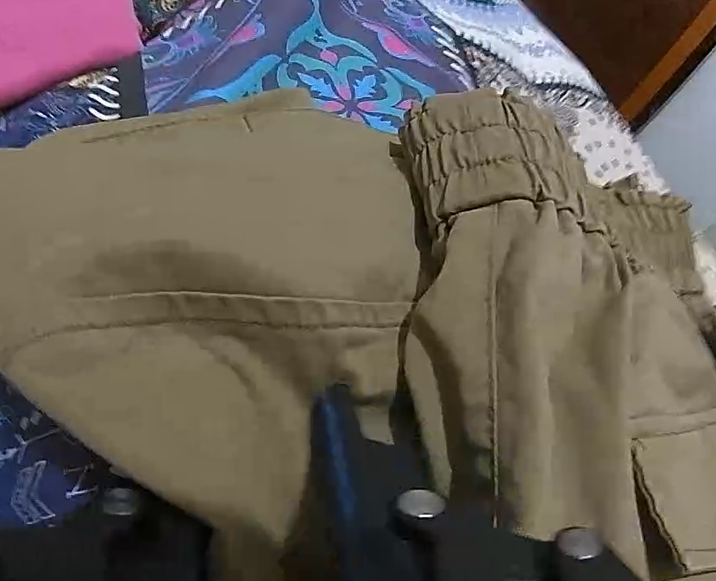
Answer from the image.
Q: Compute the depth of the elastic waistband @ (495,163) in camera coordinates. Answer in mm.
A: 154 millimeters
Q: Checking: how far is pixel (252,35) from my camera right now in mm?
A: 215 millimeters
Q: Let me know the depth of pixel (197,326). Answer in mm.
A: 105 millimeters
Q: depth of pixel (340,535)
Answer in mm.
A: 76 millimeters
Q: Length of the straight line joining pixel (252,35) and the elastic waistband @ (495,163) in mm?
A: 130 millimeters
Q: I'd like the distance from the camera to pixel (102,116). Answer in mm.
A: 188 millimeters
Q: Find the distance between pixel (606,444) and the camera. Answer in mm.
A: 115 millimeters
